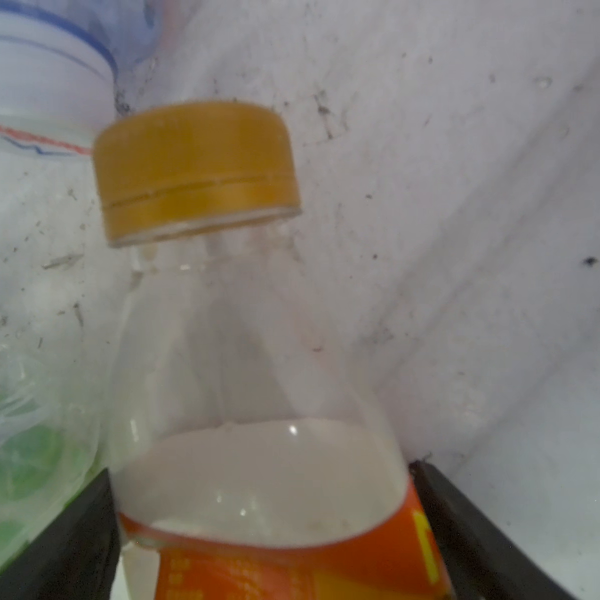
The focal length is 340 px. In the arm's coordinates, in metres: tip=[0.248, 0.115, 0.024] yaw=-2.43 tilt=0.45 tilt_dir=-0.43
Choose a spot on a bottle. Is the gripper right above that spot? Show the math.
Bottle: pixel (37, 57)
Where the gripper would land: (270, 461)
Offset right in the picture ≈ -0.040 m
Offset up in the picture ≈ 0.095 m
Picture right, in the arm's axes = (cos(yaw), sin(yaw)) = (cos(-2.43), sin(-2.43)) = (-0.757, -0.653)
Picture up, in the arm's axes = (-sin(yaw), cos(yaw)) = (0.653, -0.757)
Move = offset right · picture right + offset up · picture up = -0.040 · (-0.757, -0.653) + 0.095 · (0.653, -0.757) = (0.092, -0.046) m
New position = tip + move = (0.248, 0.115) + (0.092, -0.046) = (0.340, 0.069) m
Length of the move = √(0.092² + (-0.046)²) = 0.103 m
Lined up (within 0.02 m)? 0.103 ≥ 0.02, so no
